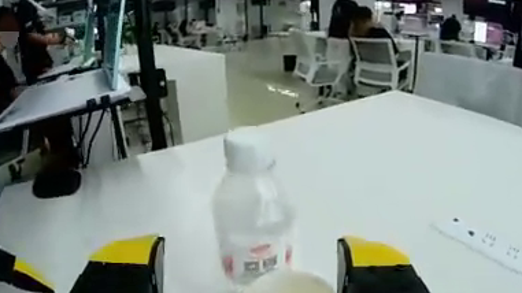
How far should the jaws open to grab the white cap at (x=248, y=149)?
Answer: 2.8 centimeters
